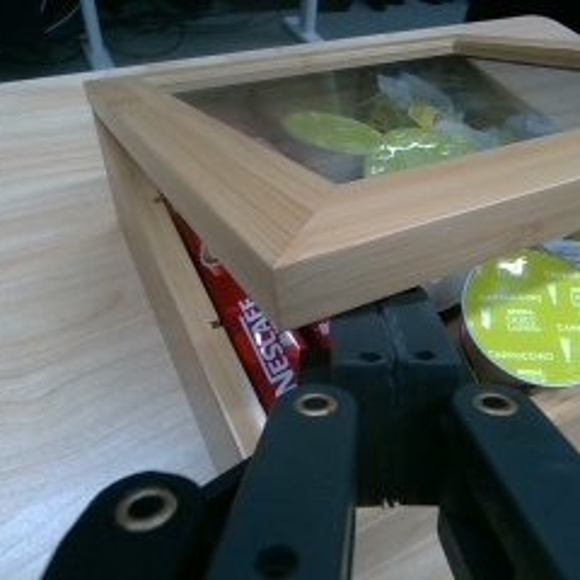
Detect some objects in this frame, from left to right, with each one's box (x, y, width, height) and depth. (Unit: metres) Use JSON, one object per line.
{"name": "black plastic part", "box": [44, 474, 164, 106], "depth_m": 0.066}
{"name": "red coffee packet", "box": [169, 208, 138, 205], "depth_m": 0.174}
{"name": "black plastic part", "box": [208, 384, 150, 196], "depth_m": 0.066}

